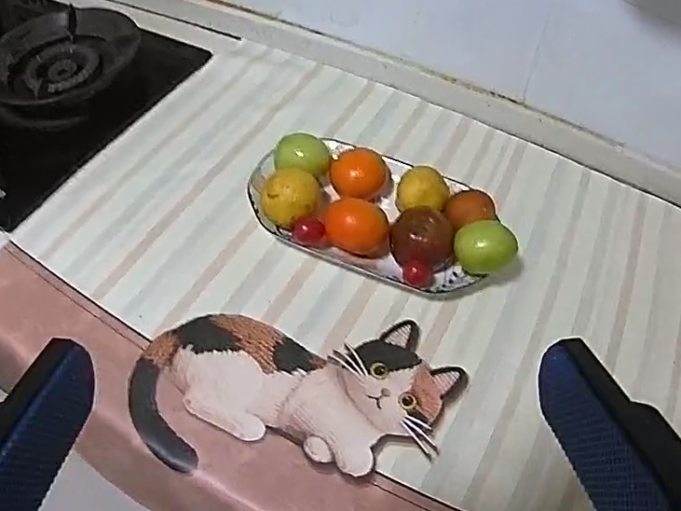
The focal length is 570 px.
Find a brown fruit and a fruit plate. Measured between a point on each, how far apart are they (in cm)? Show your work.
Brown fruit: pixel (420, 237), depth ≈ 53.6 cm
Fruit plate: pixel (451, 279), depth ≈ 55.9 cm
Difference across the image ≈ 5.8 cm
Depth difference = 55.9 - 53.6 = 2.3 cm
Total distance = sqrt(difference across the image^2 + depth difference^2) = sqrt(5.8^2 + 2.3^2) = 6.2 cm
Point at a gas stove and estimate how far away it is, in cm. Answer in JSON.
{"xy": [6, 123], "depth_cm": 71.2}
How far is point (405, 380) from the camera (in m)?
0.49
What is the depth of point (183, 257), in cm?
58.1
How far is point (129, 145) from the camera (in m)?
0.69
